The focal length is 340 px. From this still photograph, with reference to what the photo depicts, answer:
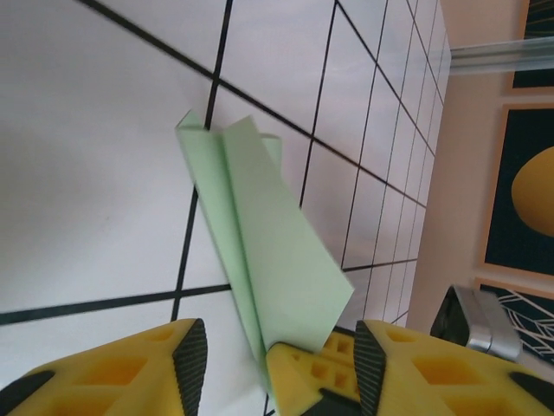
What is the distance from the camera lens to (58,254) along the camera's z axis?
11.0 centimetres

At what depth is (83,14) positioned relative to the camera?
4.18 inches

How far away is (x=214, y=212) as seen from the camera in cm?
16.8

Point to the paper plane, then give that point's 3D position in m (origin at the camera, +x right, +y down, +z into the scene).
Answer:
(267, 251), at (-0.004, 0.022, 0.179)

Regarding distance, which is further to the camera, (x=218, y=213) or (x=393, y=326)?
(x=218, y=213)

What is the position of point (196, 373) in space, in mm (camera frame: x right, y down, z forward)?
(-20, 42, 87)

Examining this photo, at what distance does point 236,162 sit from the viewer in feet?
0.535

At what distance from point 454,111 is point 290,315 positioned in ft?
2.252

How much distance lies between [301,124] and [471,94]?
2.096 ft

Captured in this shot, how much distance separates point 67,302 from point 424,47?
20.32 inches

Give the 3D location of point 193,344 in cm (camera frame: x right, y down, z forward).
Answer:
(-2.0, 3.3, 8.4)

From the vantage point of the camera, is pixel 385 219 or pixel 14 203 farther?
pixel 385 219

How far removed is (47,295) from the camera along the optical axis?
0.359ft

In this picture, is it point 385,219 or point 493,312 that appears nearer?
point 493,312

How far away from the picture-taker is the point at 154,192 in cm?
13.8

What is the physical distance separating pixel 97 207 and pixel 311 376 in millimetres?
137

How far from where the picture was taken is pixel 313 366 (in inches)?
7.51

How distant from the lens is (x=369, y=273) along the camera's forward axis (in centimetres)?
40.3
